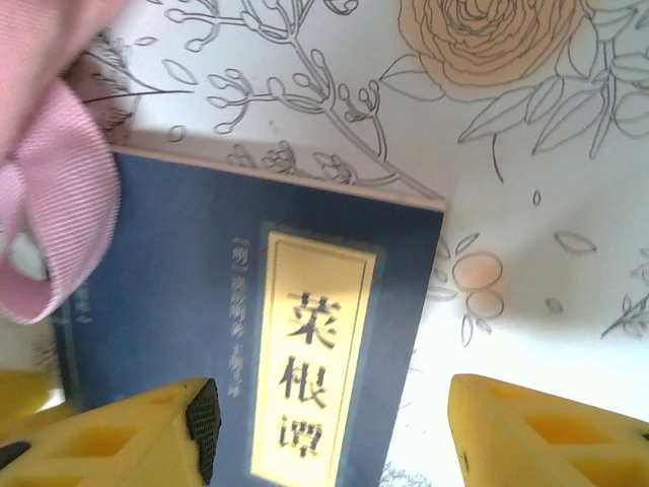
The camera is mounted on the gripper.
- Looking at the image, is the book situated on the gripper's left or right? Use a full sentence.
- To line up with the book, the gripper must shift left.
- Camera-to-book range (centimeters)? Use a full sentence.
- The book lies at roughly 11.5 centimeters from the camera.
